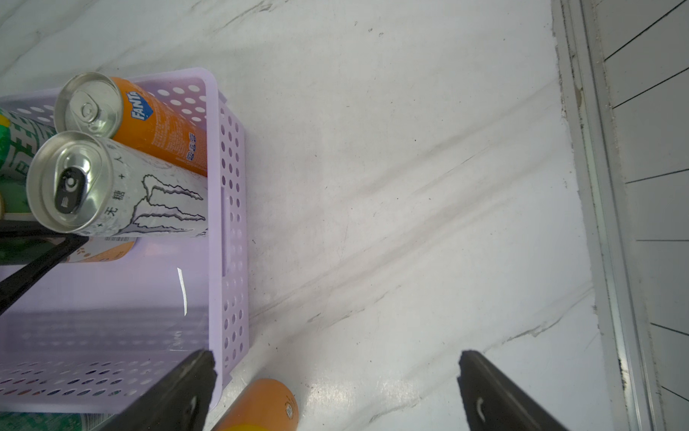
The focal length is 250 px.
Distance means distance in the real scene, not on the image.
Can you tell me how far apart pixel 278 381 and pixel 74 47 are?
0.468 m

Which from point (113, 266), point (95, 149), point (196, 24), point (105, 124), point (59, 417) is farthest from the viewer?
point (196, 24)

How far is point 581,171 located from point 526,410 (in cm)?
28.5

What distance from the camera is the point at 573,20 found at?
27.9 centimetres

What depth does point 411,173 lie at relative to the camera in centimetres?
27.1

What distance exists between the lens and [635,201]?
10.57 inches

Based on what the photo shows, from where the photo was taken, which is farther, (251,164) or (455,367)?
(251,164)

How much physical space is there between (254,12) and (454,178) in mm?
296

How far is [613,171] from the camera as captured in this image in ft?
0.900

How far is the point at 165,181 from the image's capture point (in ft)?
0.579

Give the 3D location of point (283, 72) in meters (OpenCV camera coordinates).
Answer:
(-0.071, -0.153, 0.294)

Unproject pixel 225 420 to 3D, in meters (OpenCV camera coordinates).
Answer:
(-0.095, 0.152, 0.196)

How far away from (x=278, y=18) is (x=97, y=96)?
0.210 m

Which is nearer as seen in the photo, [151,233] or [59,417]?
[151,233]

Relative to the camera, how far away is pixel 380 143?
27.6 cm

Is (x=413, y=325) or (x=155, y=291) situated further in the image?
(x=155, y=291)

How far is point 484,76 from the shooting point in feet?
0.907

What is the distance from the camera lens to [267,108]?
0.953 feet

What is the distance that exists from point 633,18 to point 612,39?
2.0 centimetres

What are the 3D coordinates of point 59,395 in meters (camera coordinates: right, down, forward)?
(-0.242, 0.143, 0.205)

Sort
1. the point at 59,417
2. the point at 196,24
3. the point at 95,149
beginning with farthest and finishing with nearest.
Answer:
the point at 196,24
the point at 59,417
the point at 95,149

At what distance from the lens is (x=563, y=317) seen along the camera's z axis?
24.8 cm
